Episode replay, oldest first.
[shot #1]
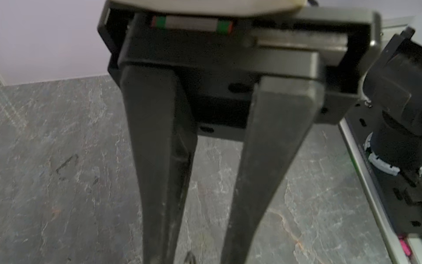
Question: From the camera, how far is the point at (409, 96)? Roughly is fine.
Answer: 31 cm

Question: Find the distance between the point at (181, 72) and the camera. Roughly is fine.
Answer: 11 cm

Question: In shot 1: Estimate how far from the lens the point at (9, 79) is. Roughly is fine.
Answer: 67 cm

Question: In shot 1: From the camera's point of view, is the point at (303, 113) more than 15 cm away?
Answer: no

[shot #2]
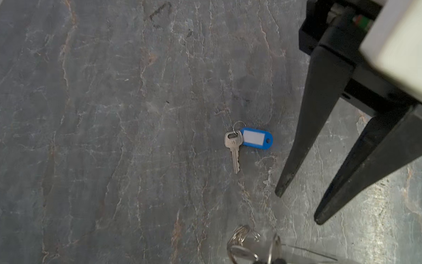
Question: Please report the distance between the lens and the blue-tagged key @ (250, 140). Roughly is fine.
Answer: 30 cm

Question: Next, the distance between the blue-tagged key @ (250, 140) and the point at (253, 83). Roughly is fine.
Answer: 8 cm

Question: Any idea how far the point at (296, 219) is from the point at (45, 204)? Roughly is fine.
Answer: 32 cm

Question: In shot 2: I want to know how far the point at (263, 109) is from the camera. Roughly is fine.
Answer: 32 cm

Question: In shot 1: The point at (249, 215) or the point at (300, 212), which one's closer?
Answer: the point at (249, 215)

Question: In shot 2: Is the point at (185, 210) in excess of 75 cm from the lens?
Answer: no

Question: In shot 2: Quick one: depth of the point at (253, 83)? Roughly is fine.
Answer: 33 cm

